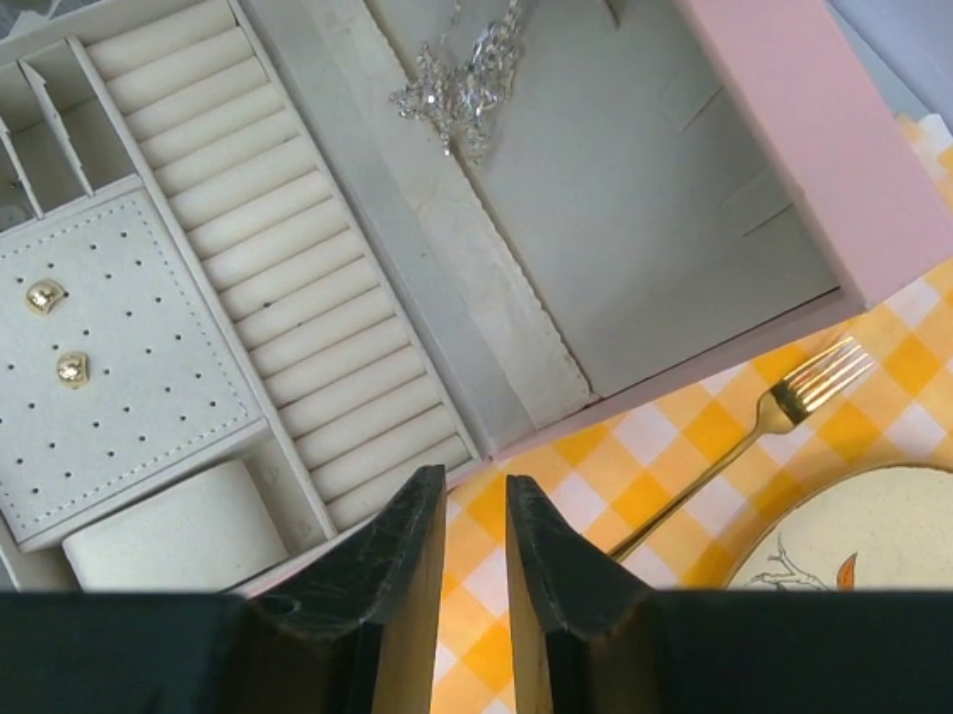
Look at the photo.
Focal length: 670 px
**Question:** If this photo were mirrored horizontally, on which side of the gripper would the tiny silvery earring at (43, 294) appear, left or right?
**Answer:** Right.

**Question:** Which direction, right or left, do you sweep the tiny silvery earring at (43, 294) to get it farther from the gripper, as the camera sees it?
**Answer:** Left.

